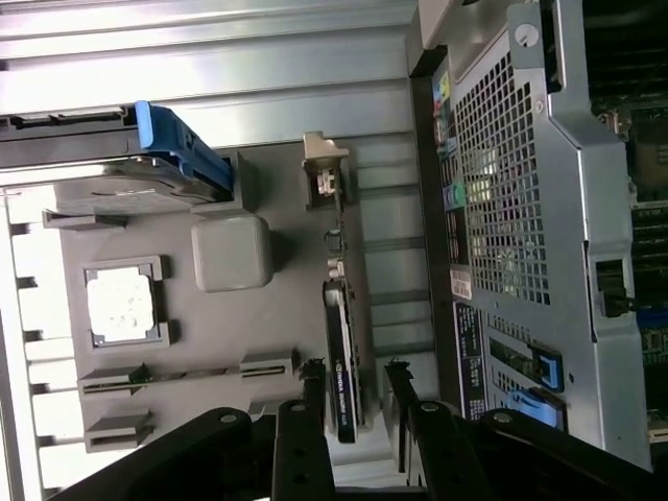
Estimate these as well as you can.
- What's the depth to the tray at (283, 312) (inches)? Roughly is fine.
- 12 inches
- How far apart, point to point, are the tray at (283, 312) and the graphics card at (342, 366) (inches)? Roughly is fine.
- 3 inches
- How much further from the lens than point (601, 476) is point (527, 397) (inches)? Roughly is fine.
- 4 inches
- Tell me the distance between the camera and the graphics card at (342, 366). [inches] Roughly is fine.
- 9 inches
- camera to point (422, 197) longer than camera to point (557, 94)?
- yes
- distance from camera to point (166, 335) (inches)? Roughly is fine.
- 11 inches
